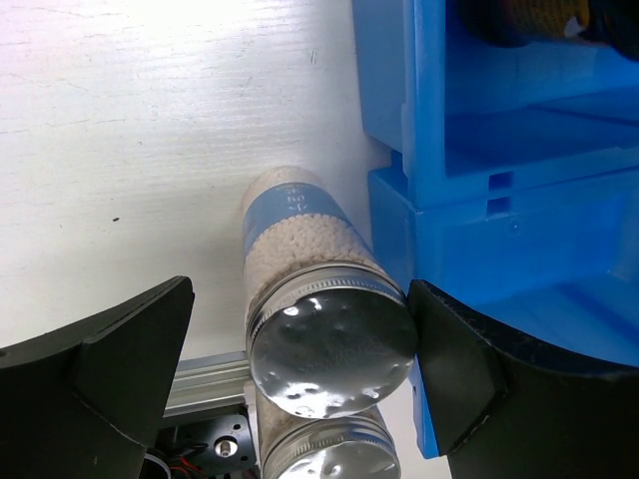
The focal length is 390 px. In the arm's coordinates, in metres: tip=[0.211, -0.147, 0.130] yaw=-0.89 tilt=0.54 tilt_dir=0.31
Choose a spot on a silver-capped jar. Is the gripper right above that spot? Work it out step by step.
Silver-capped jar: at (331, 334)
Where the gripper would land: (297, 287)
Offset right in the image ≈ 0.006 m
Offset up in the image ≈ -0.004 m
Image right, in the arm's axes = (cos(yaw), sin(yaw)) = (cos(-0.89), sin(-0.89)) = (0.629, -0.777)
Image up, in the arm's axes = (-sin(yaw), cos(yaw)) = (0.777, 0.629)
Move = offset right × image right + offset up × image up = 0.006 × (0.629, -0.777) + (-0.004) × (0.777, 0.629) = (0.001, -0.007) m
New position = tip + move = (0.211, -0.147) + (0.001, -0.007) = (0.212, -0.154) m
Distance to move = √(0.001² + (-0.007)²) = 0.007 m
Lined up (within 0.02 m)? 0.007 < 0.02, so yes
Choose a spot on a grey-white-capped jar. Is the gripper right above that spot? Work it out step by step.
Grey-white-capped jar: at (351, 446)
Where the gripper would land: (297, 287)
Offset right in the image ≈ 0.015 m
Offset up in the image ≈ -0.059 m
Image right, in the arm's axes = (cos(yaw), sin(yaw)) = (cos(-0.89), sin(-0.89)) = (0.629, -0.777)
Image up, in the arm's axes = (-sin(yaw), cos(yaw)) = (0.777, 0.629)
Move = offset right × image right + offset up × image up = 0.015 × (0.629, -0.777) + (-0.059) × (0.777, 0.629) = (-0.036, -0.049) m
New position = tip + move = (0.211, -0.147) + (-0.036, -0.049) = (0.175, -0.196) m
Distance to move = √((-0.036)² + (-0.049)²) = 0.061 m
Lined up (within 0.02 m)? 0.061 ≥ 0.02, so no
